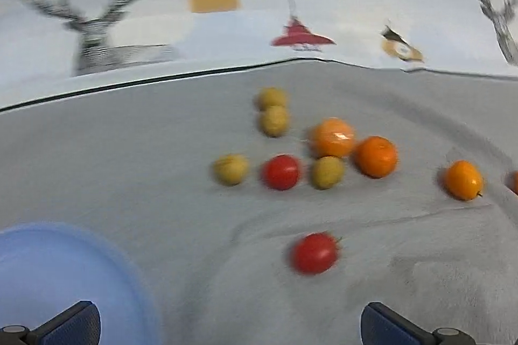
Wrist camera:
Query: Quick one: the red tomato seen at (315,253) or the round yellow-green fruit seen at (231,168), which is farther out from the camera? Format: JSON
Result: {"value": "round yellow-green fruit"}
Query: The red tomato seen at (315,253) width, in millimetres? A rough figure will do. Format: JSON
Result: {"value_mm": 35}
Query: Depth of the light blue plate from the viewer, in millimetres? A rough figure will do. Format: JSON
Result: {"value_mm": 275}
